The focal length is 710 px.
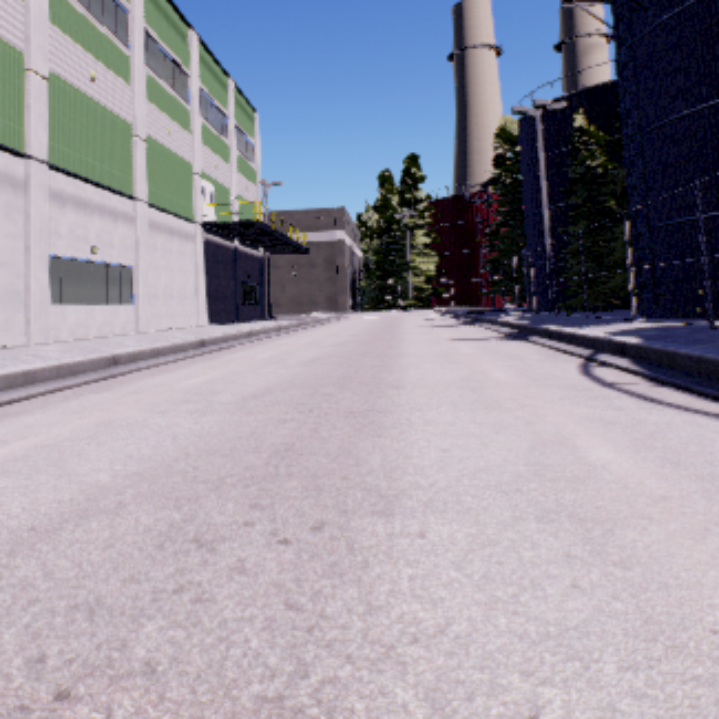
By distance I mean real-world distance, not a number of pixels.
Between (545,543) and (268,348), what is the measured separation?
1340cm

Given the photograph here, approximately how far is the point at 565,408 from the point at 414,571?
391 cm

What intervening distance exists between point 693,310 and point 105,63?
20.6m

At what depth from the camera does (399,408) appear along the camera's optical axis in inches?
249

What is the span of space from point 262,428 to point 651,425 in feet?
8.85

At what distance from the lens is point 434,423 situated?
5.51m

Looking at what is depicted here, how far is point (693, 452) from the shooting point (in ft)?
14.5

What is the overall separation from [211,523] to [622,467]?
2200mm

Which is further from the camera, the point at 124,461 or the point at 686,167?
the point at 686,167

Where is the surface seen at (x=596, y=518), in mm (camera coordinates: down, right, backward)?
(602, 919, -3163)

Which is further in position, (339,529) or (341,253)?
(341,253)

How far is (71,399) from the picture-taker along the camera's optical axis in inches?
291

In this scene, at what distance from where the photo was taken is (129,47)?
82.4 ft

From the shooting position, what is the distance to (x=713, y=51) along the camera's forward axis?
20.2 meters

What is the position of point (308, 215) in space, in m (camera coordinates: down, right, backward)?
(-15.31, -5.52, -73.10)

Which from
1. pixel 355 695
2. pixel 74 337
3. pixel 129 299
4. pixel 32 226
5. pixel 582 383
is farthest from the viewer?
pixel 129 299

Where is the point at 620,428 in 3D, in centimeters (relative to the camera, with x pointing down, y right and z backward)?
(41, 171, -523)

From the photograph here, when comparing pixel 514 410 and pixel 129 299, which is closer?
pixel 514 410

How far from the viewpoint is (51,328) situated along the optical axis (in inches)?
767

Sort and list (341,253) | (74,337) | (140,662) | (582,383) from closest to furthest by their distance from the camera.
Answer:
(140,662) → (582,383) → (74,337) → (341,253)

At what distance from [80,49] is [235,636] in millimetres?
23337

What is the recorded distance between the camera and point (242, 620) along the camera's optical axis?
2167 millimetres

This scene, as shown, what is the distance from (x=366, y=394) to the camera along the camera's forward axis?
287 inches
